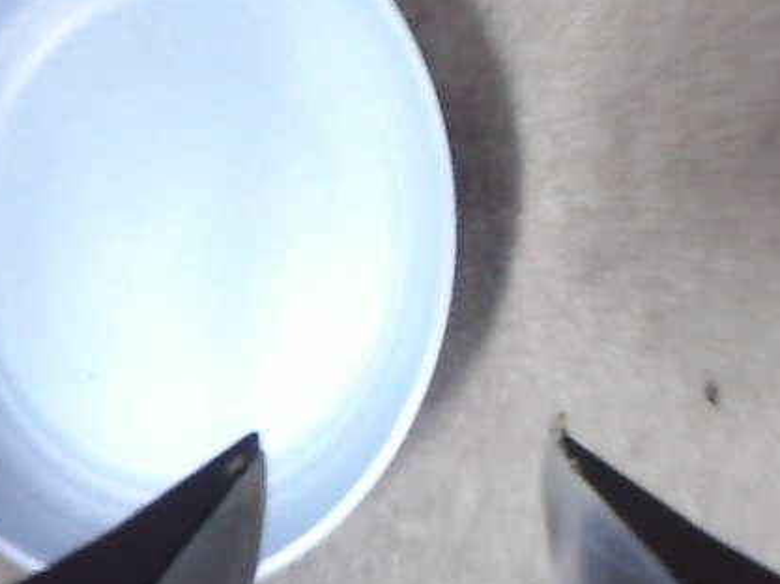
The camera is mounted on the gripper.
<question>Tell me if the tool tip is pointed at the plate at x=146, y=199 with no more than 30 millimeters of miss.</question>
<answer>nope</answer>
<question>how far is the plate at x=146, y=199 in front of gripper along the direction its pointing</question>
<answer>Counting only the direction the gripper points, the plate at x=146, y=199 is ahead of the jaw tips by 153 millimeters.</answer>
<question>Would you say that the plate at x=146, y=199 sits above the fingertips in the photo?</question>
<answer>Yep.</answer>
